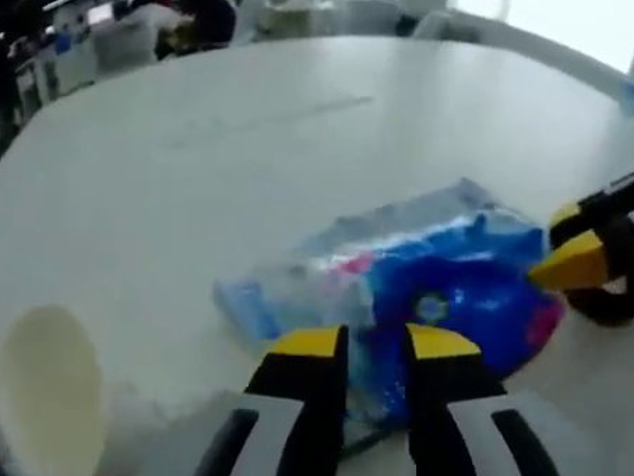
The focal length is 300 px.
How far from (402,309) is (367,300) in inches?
0.89

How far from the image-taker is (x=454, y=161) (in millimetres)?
286

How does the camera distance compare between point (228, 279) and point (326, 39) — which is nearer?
point (228, 279)

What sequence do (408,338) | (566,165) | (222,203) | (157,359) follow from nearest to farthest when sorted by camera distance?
1. (408,338)
2. (157,359)
3. (222,203)
4. (566,165)

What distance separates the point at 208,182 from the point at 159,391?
186mm

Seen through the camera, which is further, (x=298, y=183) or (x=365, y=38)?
(x=365, y=38)

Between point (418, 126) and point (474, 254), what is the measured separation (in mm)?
263

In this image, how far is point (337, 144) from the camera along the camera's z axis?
12.03 inches

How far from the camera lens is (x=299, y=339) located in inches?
4.06

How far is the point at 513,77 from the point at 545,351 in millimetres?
903

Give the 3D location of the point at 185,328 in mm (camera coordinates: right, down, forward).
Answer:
(-80, 55, 160)

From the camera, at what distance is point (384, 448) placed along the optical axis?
0.114 metres

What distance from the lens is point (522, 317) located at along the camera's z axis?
12.6 centimetres

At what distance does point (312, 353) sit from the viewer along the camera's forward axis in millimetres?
95

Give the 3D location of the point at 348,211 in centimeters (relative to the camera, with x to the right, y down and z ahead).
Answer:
(2.5, -2.1, 23.2)

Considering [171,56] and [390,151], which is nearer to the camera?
[390,151]

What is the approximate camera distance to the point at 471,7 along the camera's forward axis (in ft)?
5.692

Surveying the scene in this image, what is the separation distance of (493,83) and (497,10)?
6.665 feet

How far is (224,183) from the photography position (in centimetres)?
25.8

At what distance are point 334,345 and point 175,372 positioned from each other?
104 millimetres

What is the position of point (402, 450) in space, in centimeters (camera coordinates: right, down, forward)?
(3.5, 10.4, 11.2)

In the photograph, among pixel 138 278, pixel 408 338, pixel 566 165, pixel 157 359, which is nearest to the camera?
pixel 408 338

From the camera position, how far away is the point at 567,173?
0.908 ft
